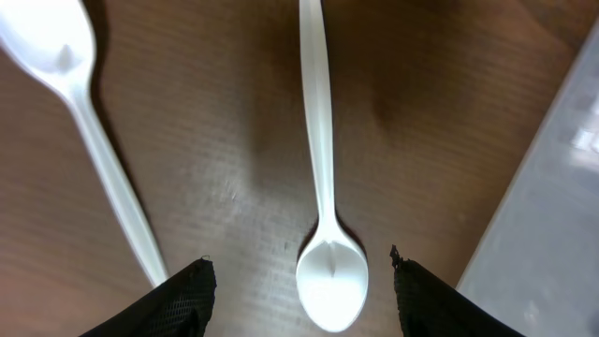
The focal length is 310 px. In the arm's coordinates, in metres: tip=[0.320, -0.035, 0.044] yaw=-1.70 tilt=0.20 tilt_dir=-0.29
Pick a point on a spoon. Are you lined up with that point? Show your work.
Spoon: pixel (47, 36)
Where the gripper would land: (296, 209)
Offset right in the picture ≈ -0.100 m
Offset up in the picture ≈ 0.077 m
Picture right, in the arm's axes = (cos(yaw), sin(yaw)) = (cos(-1.70), sin(-1.70)) = (-0.129, -0.992)
Picture up, in the arm's axes = (-sin(yaw), cos(yaw)) = (0.992, -0.129)
Move = offset right × picture right + offset up × picture up = -0.100 × (-0.129, -0.992) + 0.077 × (0.992, -0.129) = (0.089, 0.089) m
Goal = tip + move = (0.320, -0.035) + (0.089, 0.089) = (0.409, 0.054) m
Distance to move = √(0.089² + 0.089²) = 0.126 m
Lined up (within 0.02 m)? 0.126 ≥ 0.02, so no
